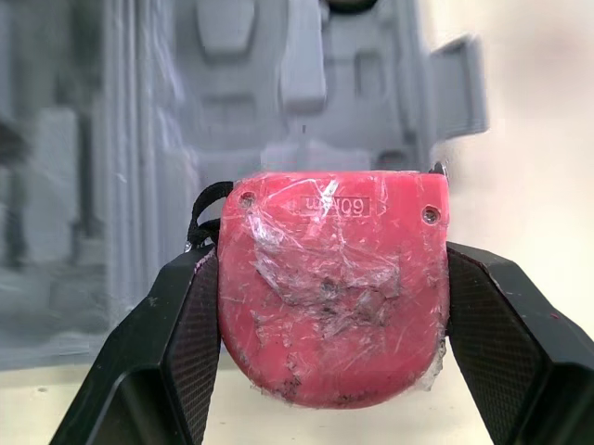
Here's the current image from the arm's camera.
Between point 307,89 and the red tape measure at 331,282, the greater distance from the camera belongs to point 307,89.
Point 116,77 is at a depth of 6.0 in.
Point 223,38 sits 6.6 in from the camera.
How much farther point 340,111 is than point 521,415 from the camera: 4.1 in.
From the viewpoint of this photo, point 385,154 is 6.4 in away.
